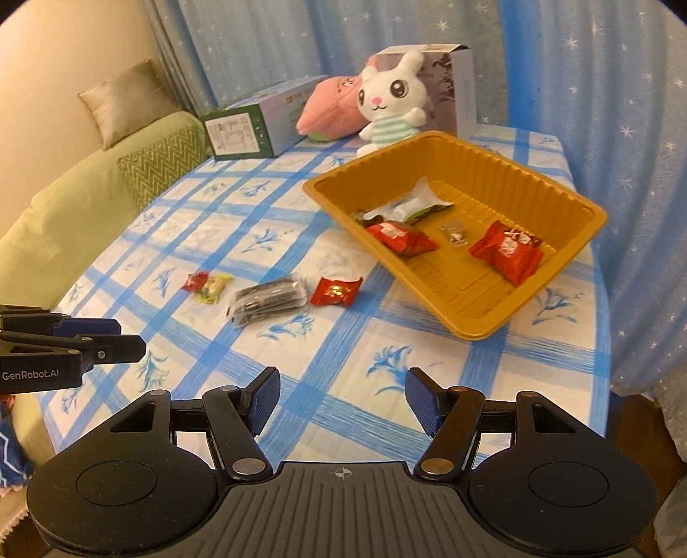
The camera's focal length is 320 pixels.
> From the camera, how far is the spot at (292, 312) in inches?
approx. 12.7in
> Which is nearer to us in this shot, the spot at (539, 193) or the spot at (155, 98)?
the spot at (539, 193)
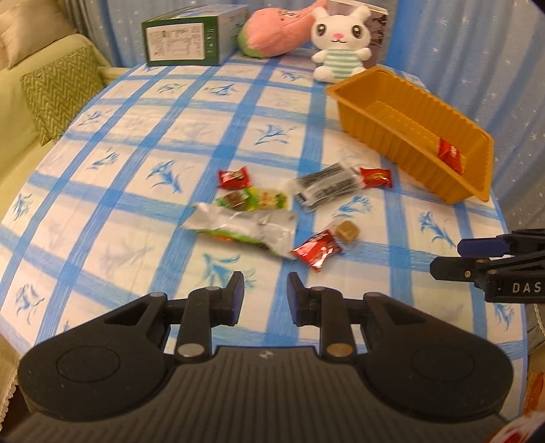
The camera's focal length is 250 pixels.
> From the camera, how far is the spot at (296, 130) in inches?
approx. 14.6in
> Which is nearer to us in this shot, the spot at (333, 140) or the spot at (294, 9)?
the spot at (333, 140)
